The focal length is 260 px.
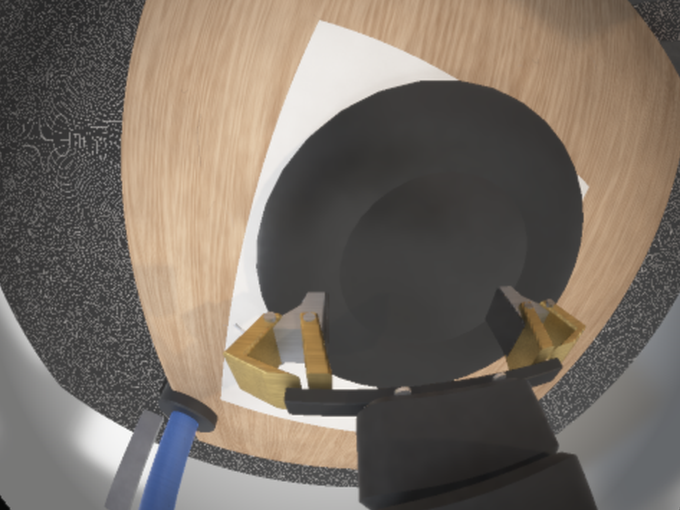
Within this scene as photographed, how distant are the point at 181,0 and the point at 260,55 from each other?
77 millimetres

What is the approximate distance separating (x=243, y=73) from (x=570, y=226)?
24.0 cm

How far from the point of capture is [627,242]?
0.529 feet

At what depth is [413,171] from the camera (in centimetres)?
13.9

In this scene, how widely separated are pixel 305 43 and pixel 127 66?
120.8cm

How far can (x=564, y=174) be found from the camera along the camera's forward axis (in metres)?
0.124

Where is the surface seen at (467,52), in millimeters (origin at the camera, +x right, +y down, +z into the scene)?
(73, -115, 107)

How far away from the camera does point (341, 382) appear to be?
240mm

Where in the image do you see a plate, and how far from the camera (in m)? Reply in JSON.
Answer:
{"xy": [420, 227], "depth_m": 0.157}

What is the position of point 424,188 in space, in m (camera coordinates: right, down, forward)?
(0.049, -0.038, 0.145)

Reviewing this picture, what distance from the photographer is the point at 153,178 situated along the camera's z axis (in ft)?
0.476

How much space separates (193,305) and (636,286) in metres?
2.741

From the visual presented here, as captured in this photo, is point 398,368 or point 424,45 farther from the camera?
point 398,368

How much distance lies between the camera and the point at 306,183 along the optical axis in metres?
0.135

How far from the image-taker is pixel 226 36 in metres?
0.104

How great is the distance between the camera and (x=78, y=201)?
36.04 inches

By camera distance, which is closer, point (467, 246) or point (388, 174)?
point (388, 174)
